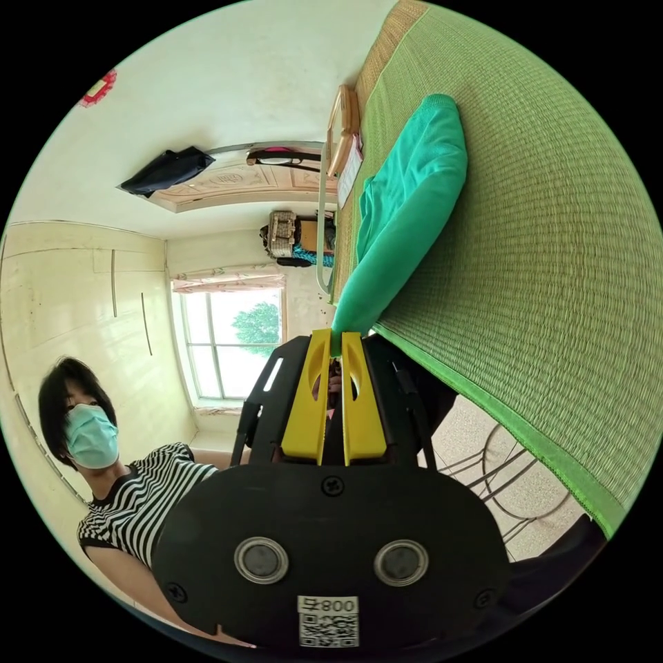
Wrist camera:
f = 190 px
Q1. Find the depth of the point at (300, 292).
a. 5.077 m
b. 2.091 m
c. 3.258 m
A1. c. 3.258 m

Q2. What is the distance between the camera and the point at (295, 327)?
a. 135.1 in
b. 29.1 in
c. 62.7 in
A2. a. 135.1 in

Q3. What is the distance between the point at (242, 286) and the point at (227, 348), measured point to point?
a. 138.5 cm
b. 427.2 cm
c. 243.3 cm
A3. a. 138.5 cm

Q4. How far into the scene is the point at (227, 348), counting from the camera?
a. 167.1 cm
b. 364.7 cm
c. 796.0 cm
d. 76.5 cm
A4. b. 364.7 cm

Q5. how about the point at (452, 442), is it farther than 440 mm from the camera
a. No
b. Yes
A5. b. Yes

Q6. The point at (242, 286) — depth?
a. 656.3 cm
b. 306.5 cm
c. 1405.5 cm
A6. b. 306.5 cm

